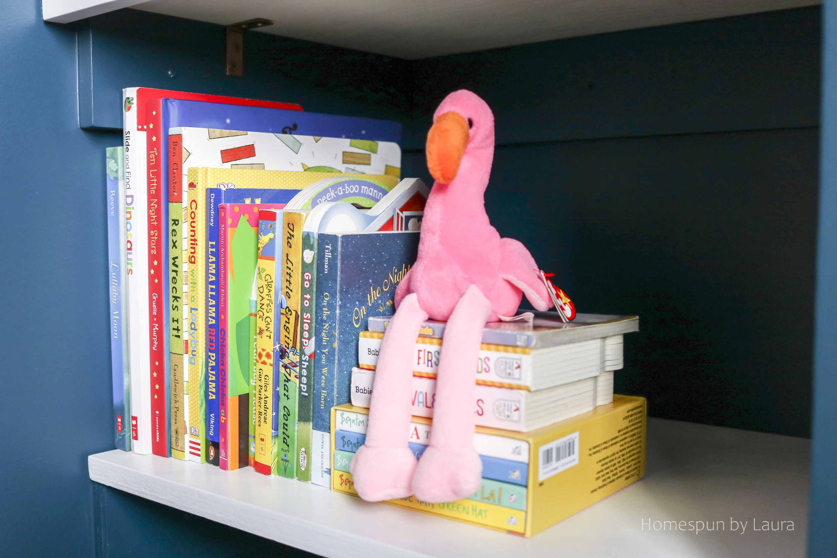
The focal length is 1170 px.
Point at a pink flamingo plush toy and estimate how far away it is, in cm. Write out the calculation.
Position in the image: (453, 297)
Endpoints: (413, 491), (484, 103)
Apparent span = sqrt((484 - 413)^2 + (491 - 103)^2) = 394 px
Physical span ≈ 23.7 cm
Distance from the camera = focal length * physical span / apparent span = 1170 * 23.7 / 394 = 70.4 cm
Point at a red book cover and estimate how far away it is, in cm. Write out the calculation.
Position in the image: (158, 236)
Endpoints: (153, 452), (176, 93)
Apparent span = sqrt((176 - 153)^2 + (452 - 93)^2) = 360 px
Physical span ≈ 24.7 cm
Distance from the camera = focal length * physical span / apparent span = 1170 * 24.7 / 360 = 80.3 cm
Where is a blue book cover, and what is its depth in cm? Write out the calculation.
Position in the image: (117, 295)
Endpoints: (112, 147), (122, 448)
Apparent span = sqrt((122 - 112)^2 + (448 - 147)^2) = 301 px
Physical span ≈ 21.2 cm
Distance from the camera = focal length * physical span / apparent span = 1170 * 21.2 / 301 = 82.4 cm
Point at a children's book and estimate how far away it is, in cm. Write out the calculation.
Position in the image: (152, 258)
Endpoints: (145, 451), (157, 90)
Apparent span = sqrt((157 - 145)^2 + (451 - 90)^2) = 361 px
Physical span ≈ 24.9 cm
Distance from the camera = focal length * physical span / apparent span = 1170 * 24.9 / 361 = 80.7 cm
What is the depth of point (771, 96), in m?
0.863
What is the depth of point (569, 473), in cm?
70.4
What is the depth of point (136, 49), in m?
0.839
